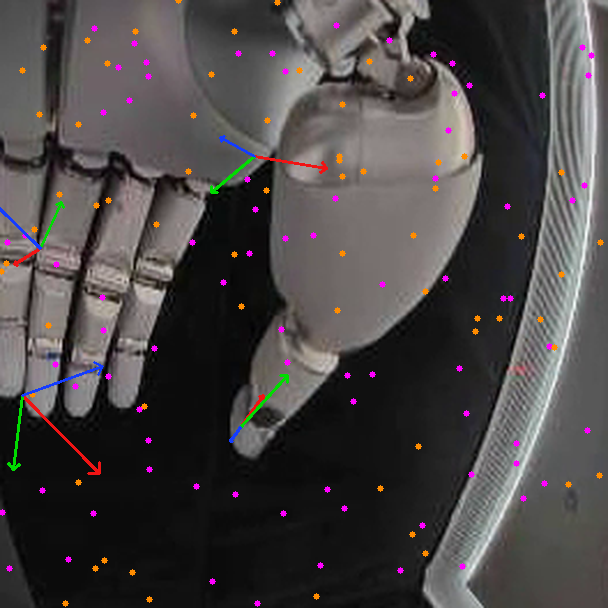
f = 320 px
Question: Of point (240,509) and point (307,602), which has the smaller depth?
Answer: Point (240,509).

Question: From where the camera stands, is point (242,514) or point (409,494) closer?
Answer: Point (242,514).

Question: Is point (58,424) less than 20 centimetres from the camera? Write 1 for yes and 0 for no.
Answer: 0

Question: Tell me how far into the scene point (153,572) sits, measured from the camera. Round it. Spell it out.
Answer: Sixty-six centimetres.

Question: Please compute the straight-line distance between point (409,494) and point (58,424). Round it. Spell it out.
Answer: One hundred twenty centimetres.

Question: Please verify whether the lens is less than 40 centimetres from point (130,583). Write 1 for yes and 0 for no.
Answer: 0

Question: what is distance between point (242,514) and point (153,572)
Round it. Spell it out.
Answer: Twenty-nine centimetres.

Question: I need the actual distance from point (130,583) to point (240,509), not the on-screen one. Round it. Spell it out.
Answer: Thirty-seven centimetres.

